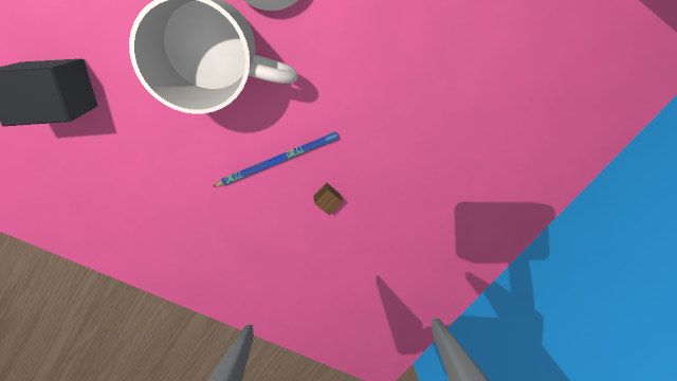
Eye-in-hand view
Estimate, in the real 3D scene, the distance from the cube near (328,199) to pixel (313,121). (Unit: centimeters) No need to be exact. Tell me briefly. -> 8 centimeters
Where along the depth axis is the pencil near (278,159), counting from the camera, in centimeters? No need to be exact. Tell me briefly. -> Somewhere near 38 centimeters.
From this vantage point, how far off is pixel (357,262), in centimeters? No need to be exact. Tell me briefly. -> 46 centimeters.
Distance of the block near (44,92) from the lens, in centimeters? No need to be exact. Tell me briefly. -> Maybe 29 centimeters.
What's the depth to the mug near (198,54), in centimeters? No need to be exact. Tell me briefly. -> Maybe 34 centimeters.
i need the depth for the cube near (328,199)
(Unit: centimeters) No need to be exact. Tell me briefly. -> 39 centimeters or so.
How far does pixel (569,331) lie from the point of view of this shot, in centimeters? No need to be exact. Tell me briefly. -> 49 centimeters or so.
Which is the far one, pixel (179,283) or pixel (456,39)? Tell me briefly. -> It's pixel (179,283).
